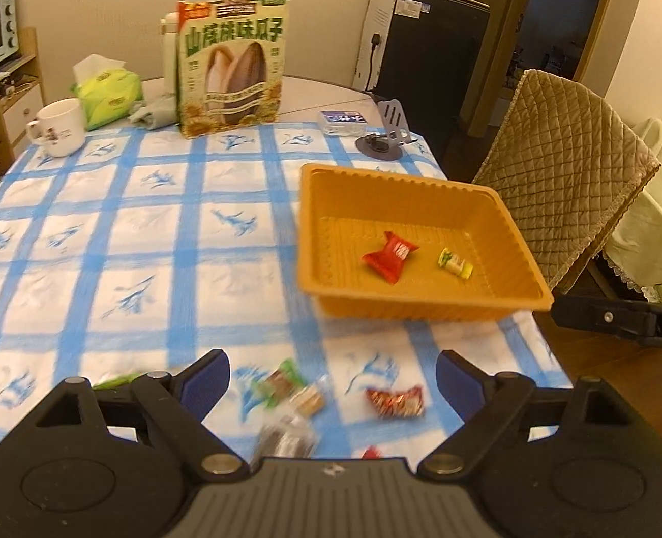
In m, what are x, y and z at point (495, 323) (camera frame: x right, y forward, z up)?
(0.193, 0.414, -0.064)

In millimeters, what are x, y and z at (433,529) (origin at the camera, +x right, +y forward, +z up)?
(15, 45, -38)

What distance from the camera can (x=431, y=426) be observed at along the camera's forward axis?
0.32 meters

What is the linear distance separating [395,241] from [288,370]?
0.20m

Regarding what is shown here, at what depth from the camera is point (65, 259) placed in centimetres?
37.8

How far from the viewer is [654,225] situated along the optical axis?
4.230 ft

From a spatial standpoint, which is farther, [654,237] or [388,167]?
[654,237]

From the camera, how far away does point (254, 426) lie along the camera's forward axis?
0.30 metres

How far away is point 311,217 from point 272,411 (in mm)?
208

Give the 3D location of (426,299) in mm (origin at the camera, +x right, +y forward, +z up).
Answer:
(88, 339, -28)

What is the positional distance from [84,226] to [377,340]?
39.6 centimetres

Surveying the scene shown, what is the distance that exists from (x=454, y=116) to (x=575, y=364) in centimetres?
108.2

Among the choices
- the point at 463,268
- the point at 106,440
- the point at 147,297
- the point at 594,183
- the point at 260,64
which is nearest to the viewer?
the point at 106,440

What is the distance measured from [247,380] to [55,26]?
1441mm

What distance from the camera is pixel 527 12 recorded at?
286.2 centimetres

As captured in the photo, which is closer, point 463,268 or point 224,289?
point 224,289

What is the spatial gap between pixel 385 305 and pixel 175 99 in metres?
0.56

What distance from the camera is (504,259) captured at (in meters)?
0.45

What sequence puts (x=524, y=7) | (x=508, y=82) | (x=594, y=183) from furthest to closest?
(x=508, y=82)
(x=524, y=7)
(x=594, y=183)

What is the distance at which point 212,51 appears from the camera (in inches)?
20.11

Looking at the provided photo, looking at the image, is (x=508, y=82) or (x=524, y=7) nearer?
(x=524, y=7)

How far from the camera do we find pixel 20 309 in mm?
319

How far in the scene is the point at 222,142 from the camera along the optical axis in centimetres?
60.5
